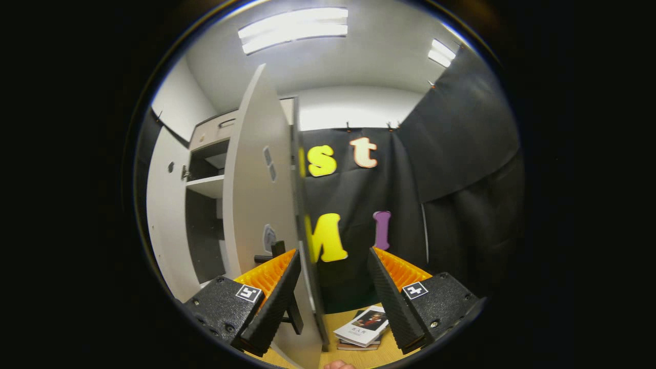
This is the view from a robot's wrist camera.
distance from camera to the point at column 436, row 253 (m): 0.79
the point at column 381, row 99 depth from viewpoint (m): 1.22
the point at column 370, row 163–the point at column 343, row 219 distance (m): 0.43
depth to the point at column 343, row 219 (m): 0.89
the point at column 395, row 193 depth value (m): 0.95
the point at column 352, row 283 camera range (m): 0.83
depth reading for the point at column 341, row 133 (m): 1.01
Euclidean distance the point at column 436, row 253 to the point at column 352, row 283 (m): 0.62
